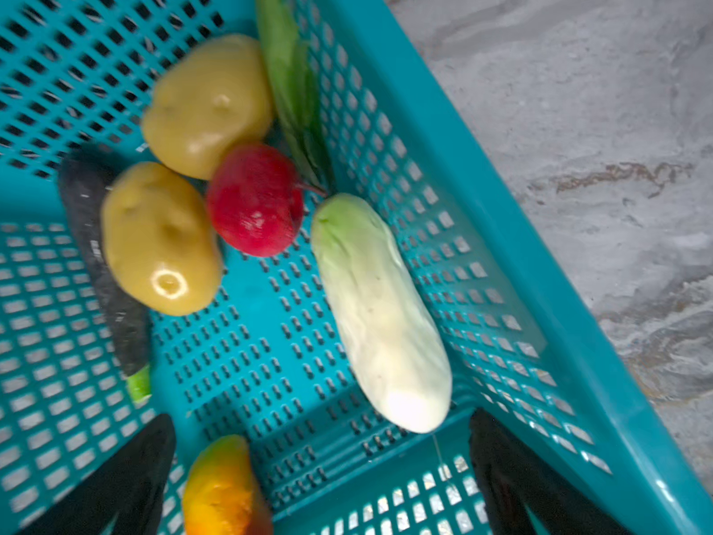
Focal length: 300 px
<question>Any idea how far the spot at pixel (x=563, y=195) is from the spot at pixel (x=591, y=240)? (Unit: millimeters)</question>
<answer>Straight-line distance, the spot at pixel (x=563, y=195) to the spot at pixel (x=591, y=240): 30 millimeters.</answer>
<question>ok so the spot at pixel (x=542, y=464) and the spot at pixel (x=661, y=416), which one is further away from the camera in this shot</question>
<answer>In this photo, of the spot at pixel (x=542, y=464) and the spot at pixel (x=661, y=416), the more distant one is the spot at pixel (x=661, y=416).</answer>
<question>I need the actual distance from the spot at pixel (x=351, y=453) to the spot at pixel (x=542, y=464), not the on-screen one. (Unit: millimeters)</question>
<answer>The segment joining the spot at pixel (x=351, y=453) and the spot at pixel (x=542, y=464) has a length of 157 millimeters.</answer>
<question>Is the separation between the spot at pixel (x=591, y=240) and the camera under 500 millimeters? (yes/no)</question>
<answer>Yes</answer>
